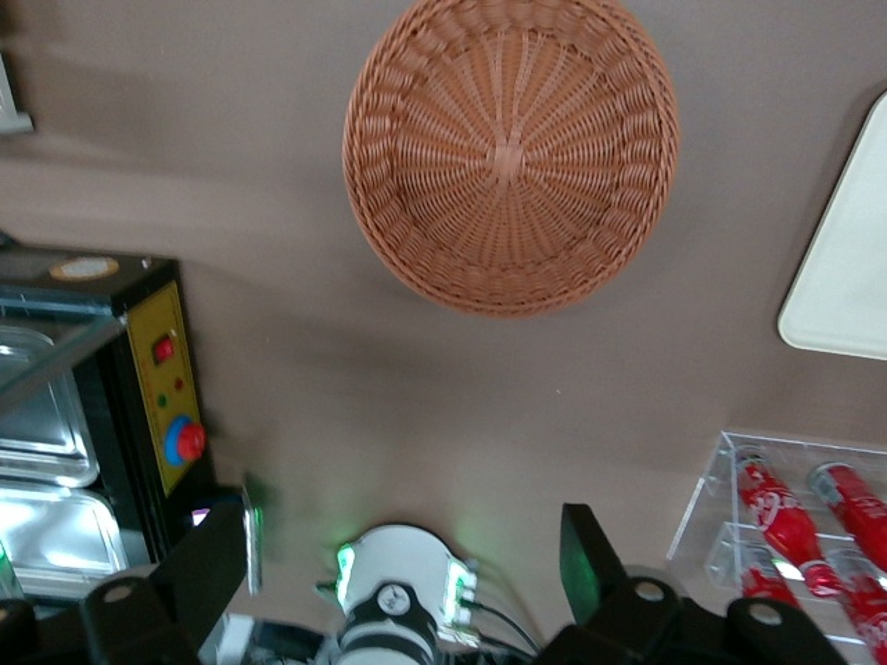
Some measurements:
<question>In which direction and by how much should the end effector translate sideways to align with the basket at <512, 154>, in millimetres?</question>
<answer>right: 76 mm</answer>
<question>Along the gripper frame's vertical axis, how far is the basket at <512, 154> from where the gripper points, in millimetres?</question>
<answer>up: 169 mm</answer>
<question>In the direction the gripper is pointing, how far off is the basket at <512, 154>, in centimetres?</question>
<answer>roughly 38.3 cm</answer>
